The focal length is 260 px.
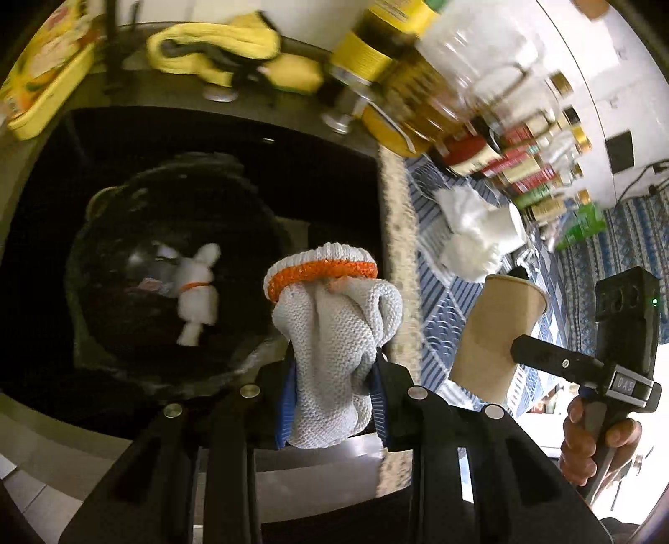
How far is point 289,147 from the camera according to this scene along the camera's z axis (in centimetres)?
26.2

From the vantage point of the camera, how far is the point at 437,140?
0.28 metres

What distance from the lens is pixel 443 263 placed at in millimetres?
296

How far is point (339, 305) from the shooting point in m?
0.11

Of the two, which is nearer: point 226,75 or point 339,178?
point 226,75

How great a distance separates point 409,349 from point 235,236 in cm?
25.1

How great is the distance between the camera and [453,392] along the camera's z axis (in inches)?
10.53

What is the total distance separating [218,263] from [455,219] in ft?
1.03

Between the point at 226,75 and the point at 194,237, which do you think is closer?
the point at 226,75

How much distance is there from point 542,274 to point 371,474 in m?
0.62

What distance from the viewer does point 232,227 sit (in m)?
0.31

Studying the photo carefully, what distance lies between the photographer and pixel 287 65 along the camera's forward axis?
0.723 ft

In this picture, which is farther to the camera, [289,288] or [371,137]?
[371,137]

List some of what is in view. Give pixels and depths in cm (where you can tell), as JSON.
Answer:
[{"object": "orange cuff", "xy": [322, 270], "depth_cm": 11.3}, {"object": "black bag-lined trash bin", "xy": [105, 334]}]

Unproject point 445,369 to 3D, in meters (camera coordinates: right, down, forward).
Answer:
(0.126, 0.105, 0.268)

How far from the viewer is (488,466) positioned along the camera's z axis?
4.5 cm

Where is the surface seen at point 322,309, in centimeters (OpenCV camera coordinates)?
(-0.6, 1.3, 10.8)

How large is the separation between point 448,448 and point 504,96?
1.108ft
